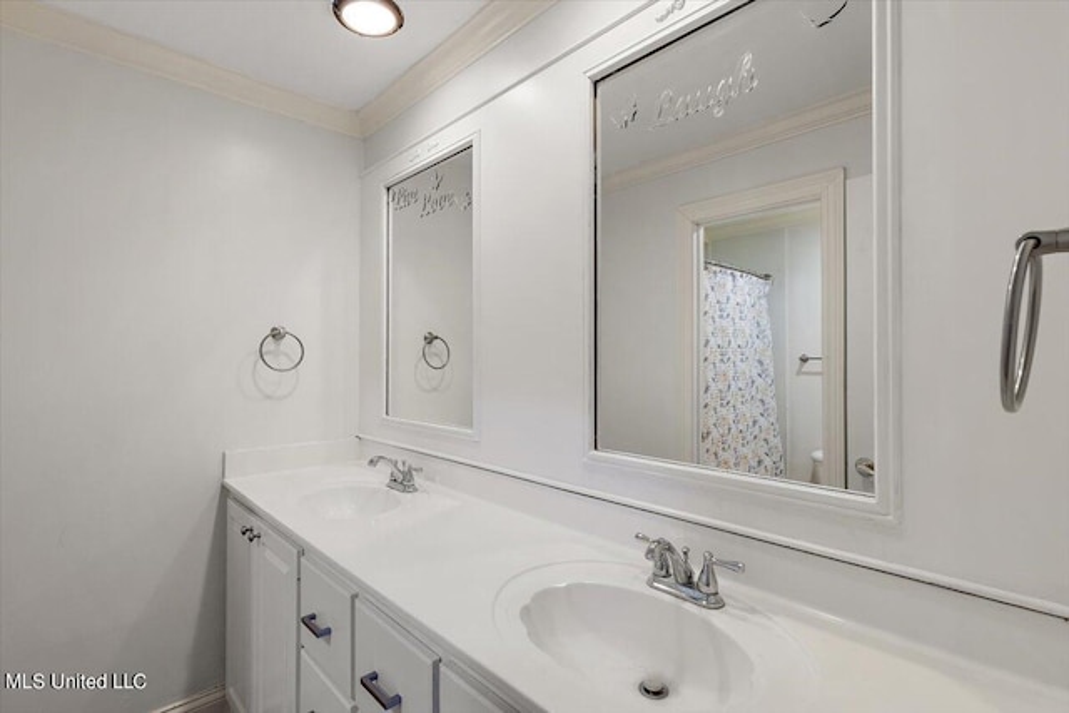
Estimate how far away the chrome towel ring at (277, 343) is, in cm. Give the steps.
Edges: (257, 349), (305, 349)
Actual size ≈ 20.3 cm
Apparent size = 305 - 257 = 48 px
Focal length ≈ 520 px
Distance from the camera = focal length · actual size / apparent size = 520 · 20.3 / 48 = 219.9 cm
